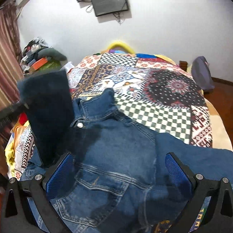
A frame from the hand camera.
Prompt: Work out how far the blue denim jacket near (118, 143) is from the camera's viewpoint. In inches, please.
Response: The depth is 11.0 in.

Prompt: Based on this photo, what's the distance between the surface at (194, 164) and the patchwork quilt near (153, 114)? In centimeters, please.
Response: Around 18.3 cm, point to point.

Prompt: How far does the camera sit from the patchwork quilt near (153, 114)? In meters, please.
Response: I'd estimate 0.314 m.

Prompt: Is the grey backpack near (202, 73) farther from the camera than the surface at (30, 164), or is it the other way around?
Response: The grey backpack near (202, 73) sits farther back.

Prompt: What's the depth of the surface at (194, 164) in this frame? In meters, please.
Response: About 0.183 m.

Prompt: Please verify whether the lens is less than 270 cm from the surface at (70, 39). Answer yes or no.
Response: Yes.

